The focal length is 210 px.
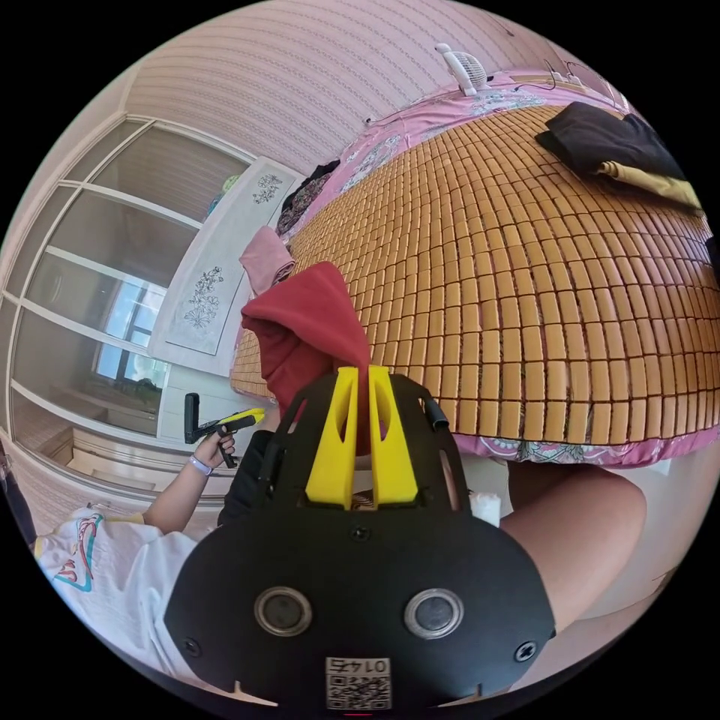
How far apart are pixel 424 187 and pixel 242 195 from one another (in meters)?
1.523

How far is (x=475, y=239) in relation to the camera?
23.4 centimetres

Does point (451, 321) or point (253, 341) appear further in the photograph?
point (253, 341)

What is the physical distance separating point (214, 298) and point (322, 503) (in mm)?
1378

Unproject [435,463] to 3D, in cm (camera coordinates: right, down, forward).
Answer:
(2.6, 3.3, 6.6)

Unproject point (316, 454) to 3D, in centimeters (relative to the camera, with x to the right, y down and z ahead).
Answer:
(-1.6, 3.0, 7.0)

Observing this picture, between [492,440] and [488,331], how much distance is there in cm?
11.9

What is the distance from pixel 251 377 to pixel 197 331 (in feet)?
2.100

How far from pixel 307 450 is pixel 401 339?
23.9cm

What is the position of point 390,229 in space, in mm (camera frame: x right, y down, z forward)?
(61, -291, 384)

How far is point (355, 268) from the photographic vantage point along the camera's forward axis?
42.7cm

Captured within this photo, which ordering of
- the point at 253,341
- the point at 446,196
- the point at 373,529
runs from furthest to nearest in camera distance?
the point at 253,341 > the point at 446,196 > the point at 373,529

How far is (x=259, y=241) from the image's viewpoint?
0.740 m

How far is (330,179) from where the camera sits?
0.869 meters

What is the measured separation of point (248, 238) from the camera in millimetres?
1135

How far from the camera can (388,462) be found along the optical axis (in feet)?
0.221

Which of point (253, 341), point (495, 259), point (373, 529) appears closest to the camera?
point (373, 529)

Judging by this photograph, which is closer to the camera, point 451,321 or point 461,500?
point 461,500

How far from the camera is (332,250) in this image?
0.533 meters

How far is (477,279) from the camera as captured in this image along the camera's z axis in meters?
0.228

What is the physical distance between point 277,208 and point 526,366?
70.34 inches

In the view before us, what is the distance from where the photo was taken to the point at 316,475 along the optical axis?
0.063 meters
